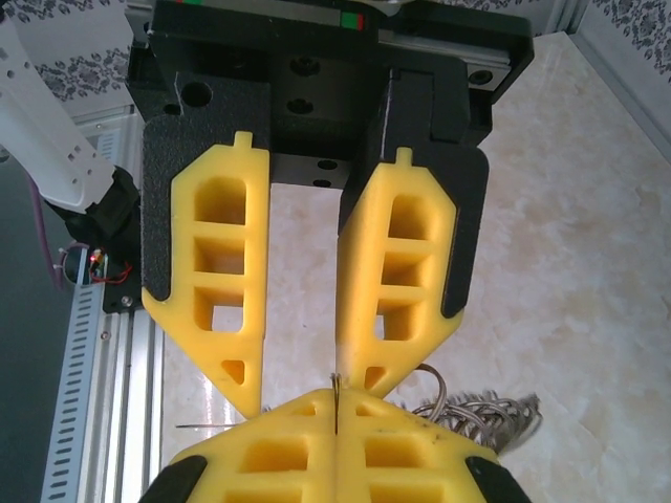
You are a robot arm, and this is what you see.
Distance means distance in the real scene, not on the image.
Going straight from the spot at (x=549, y=356) to the spot at (x=237, y=88) covers 18 in.
The distance between the lens and the spot at (x=423, y=41) is 4 in.
Looking through the camera, the spot at (x=237, y=88) is about 4 in away.
The spot at (x=120, y=425) lies at roughly 18 in from the camera.
Between the spot at (x=455, y=162) and the spot at (x=549, y=356), the greater distance from the camera belongs to the spot at (x=549, y=356).
The spot at (x=580, y=91) appears at a camera distance of 25 in.
Looking through the camera, the spot at (x=507, y=298) is about 19 in away.
The Euclidean distance from the spot at (x=580, y=91) to the spot at (x=423, y=41) measures 27 in.
